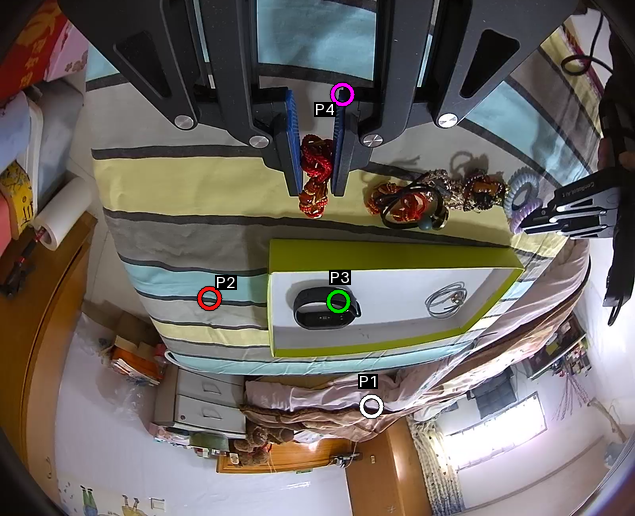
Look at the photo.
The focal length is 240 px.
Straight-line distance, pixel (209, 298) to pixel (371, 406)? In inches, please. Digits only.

36.4

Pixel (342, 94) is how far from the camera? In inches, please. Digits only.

2.5

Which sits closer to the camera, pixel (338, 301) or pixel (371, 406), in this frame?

pixel (338, 301)

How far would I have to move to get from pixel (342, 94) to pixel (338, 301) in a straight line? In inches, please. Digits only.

7.2

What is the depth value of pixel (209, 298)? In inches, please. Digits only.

8.8

